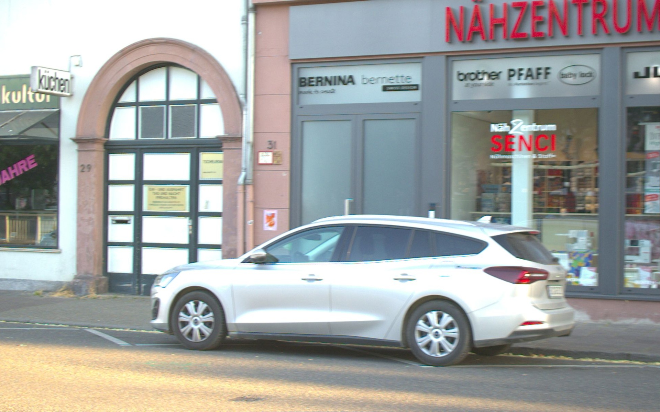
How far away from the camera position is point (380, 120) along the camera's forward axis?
654 inches

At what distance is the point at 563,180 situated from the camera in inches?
742

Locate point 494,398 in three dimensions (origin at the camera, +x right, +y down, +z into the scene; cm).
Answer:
(133, 156, 937)

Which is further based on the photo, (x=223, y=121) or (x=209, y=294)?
(x=223, y=121)

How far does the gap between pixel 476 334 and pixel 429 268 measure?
78 cm

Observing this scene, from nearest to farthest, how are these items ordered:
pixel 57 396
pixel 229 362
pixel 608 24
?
pixel 57 396 → pixel 229 362 → pixel 608 24

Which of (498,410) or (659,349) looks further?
(659,349)

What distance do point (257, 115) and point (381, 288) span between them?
625cm

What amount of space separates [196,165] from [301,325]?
6715 millimetres

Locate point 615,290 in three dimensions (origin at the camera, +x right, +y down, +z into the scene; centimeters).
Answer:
(368, 112, 1504)

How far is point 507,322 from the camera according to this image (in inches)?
438

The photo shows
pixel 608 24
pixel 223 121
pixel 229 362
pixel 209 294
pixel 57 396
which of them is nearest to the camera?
pixel 57 396

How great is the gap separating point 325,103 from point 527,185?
130 inches

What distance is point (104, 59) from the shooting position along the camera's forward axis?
18756 millimetres

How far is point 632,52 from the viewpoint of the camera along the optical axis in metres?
15.0

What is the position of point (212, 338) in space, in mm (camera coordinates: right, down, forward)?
(-1213, 1431, 12437)

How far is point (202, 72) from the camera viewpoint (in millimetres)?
17804

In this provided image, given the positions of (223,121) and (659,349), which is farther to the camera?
(223,121)

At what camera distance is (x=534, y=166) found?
15.9 metres

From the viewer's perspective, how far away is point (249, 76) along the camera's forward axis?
17514 millimetres

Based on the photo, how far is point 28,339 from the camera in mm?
13489

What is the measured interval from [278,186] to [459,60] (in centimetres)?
325

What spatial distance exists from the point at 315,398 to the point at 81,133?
10838mm
